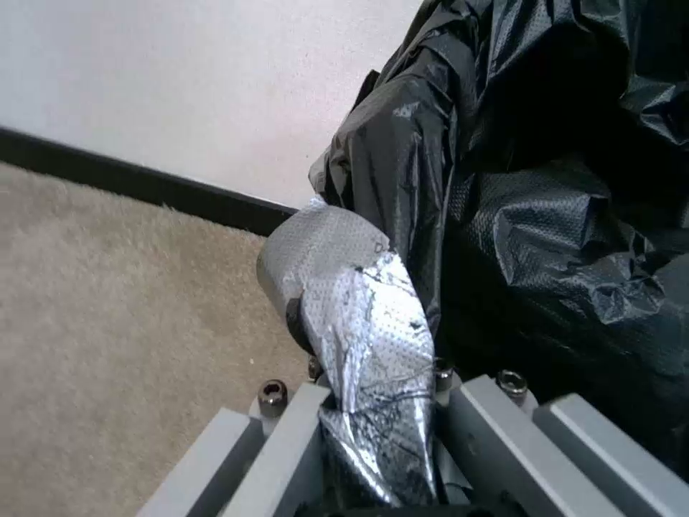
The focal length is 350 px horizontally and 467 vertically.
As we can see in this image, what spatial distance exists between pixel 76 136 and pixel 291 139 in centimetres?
33.9

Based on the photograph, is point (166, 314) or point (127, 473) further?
point (166, 314)

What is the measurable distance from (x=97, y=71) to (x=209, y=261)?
241 mm

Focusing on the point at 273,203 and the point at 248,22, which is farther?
the point at 273,203

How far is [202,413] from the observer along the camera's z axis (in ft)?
1.404

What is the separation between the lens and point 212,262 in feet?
1.772

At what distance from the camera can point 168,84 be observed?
1.537 feet

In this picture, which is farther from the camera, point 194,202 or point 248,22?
point 194,202

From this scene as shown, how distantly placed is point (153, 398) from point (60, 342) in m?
0.139

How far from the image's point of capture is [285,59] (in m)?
0.432

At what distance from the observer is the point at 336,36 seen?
411 mm

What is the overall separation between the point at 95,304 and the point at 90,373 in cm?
7.9

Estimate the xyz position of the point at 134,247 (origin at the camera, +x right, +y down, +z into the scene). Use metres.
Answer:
(-0.315, -0.017, 0.524)

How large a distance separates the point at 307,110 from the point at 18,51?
397 millimetres

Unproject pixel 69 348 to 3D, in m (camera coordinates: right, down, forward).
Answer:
(-0.349, 0.082, 0.442)

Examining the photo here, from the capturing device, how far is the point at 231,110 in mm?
479

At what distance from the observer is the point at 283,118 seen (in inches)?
18.76

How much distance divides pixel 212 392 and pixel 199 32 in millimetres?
335

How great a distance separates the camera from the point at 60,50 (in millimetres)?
462

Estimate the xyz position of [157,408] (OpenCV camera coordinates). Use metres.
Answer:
(-0.226, 0.133, 0.423)

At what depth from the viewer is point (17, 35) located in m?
0.460
